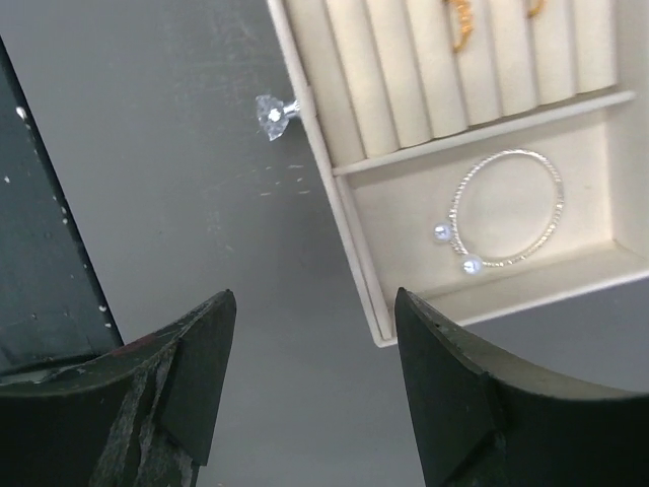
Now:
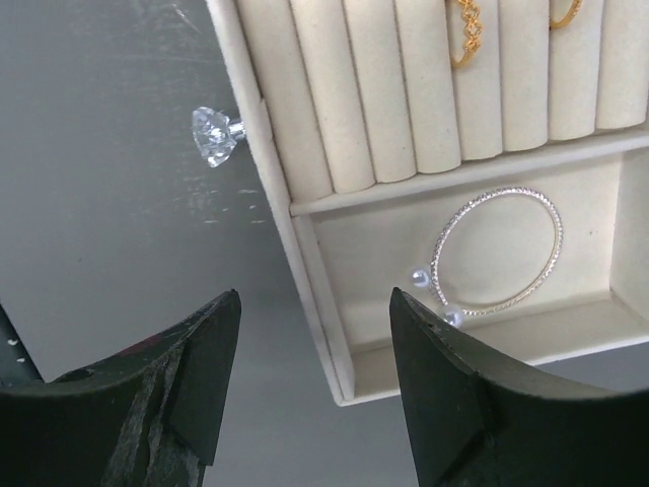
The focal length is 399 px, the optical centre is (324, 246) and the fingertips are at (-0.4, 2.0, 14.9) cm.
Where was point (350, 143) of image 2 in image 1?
[377, 116]
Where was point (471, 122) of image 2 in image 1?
[471, 93]
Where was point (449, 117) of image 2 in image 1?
[454, 90]
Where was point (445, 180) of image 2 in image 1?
[456, 140]
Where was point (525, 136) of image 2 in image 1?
[518, 102]
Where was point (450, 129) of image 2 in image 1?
[455, 99]
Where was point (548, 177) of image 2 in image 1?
[543, 139]
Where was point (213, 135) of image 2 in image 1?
[271, 115]
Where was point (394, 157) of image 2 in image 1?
[413, 126]
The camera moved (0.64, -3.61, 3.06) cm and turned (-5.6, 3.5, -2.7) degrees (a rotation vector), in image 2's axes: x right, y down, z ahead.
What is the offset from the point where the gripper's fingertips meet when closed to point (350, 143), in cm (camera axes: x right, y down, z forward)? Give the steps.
Match in image 1: (377, 116)
Lens distortion: small
Corrected for the turn = (377, 116) rotated by (5.6, -3.5, 2.7) degrees = (361, 75)
Disparity in y = 75 - 143 = -68 px
Pixels from centre = 75 - 246 = -171 px
Depth = (focal length * move down - pixels from centre * move ahead) / disparity = (399 * (-3.61) - (-171) * 3.06) / (-68) = (-1440.39 - (-523.26)) / (-68) = -917.13 / (-68) = 13.5 cm
Right of the camera = (x - centre x) * depth / focal length = (350 - 324) * 13.5 / 399 = 0.9 cm
Down from the camera = (y - centre y) * depth / focal length = (143 - 246) * 13.5 / 399 = -3.5 cm
Offset = (right, down, depth) - fingertips = (0.9, -3.5, 13.5) - (-0.4, 2.0, 14.9) = (1.3, -5.5, -1.4) cm
If I closed now, would that point be between the fingertips? no
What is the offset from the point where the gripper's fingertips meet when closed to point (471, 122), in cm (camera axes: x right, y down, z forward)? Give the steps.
Match in image 1: (471, 93)
Lens distortion: small
Corrected for the turn = (471, 93) rotated by (5.6, -3.5, 2.7) degrees = (458, 57)
Disparity in y = 57 - 122 = -65 px
Pixels from centre = 57 - 246 = -189 px
Depth = (focal length * move down - pixels from centre * move ahead) / disparity = (399 * (-3.61) - (-189) * 3.06) / (-65) = (-1440.39 - (-578.34)) / (-65) = -862.05 / (-65) = 13.3 cm
Right of the camera = (x - centre x) * depth / focal length = (471 - 324) * 13.3 / 399 = 4.9 cm
Down from the camera = (y - centre y) * depth / focal length = (122 - 246) * 13.3 / 399 = -4.1 cm
Offset = (right, down, depth) - fingertips = (4.9, -4.1, 13.3) - (-0.4, 2.0, 14.9) = (5.3, -6.1, -1.6) cm
If I closed now, would that point be between the fingertips? no
